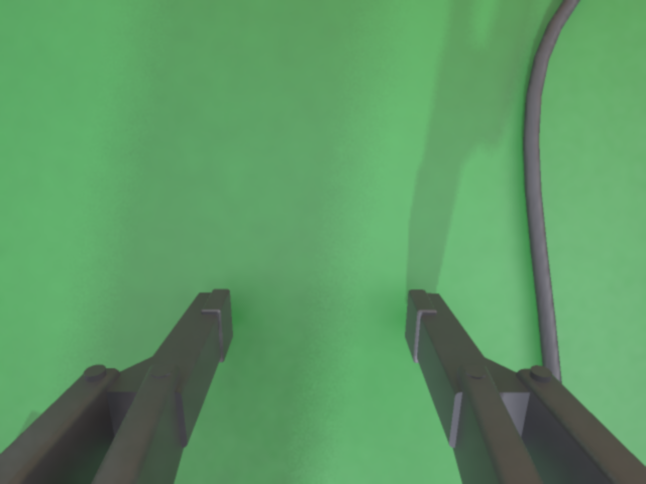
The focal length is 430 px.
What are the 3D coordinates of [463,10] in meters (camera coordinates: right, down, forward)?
(0.056, -0.091, 0.169)

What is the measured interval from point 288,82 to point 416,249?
0.265 feet

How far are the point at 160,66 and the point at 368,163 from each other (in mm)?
89

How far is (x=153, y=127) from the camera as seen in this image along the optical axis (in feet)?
0.54

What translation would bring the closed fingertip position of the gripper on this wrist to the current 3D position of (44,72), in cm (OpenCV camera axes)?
(-10.7, -9.0, 2.1)

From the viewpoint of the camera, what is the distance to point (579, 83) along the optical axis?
166 millimetres

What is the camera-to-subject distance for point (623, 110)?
16.4 centimetres

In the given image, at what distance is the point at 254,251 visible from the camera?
0.519 ft

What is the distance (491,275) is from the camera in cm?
15.7

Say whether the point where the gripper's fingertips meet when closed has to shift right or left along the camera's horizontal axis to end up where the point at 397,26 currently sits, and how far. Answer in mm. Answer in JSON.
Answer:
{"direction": "right", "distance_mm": 30}

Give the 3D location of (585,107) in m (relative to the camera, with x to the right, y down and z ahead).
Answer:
(0.101, -0.052, 0.164)

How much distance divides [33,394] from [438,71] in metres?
0.19

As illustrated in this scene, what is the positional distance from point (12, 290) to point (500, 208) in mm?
182

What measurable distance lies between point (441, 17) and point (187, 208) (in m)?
0.12

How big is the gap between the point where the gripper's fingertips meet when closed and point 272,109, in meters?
0.08

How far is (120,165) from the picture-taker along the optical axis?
0.16 meters

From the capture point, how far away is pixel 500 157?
0.16 meters

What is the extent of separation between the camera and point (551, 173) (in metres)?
0.16

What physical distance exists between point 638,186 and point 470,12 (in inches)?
3.63

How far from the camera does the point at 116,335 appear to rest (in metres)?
0.15

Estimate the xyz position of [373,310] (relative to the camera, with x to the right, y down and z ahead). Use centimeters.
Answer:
(1.9, 2.5, 15.5)
